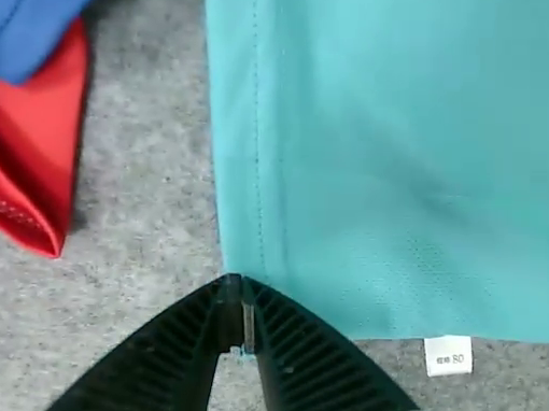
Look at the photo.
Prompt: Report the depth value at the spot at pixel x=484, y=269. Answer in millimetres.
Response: approx. 147 mm

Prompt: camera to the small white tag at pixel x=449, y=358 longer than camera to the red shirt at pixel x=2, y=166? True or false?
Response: true

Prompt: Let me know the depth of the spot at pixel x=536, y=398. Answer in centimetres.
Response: approx. 18.3 cm

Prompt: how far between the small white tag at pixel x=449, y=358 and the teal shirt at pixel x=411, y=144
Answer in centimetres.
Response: approx. 8.3 cm

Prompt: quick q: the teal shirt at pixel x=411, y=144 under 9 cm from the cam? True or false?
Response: false

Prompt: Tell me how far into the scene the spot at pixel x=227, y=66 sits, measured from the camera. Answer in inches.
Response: approx. 4.9 in

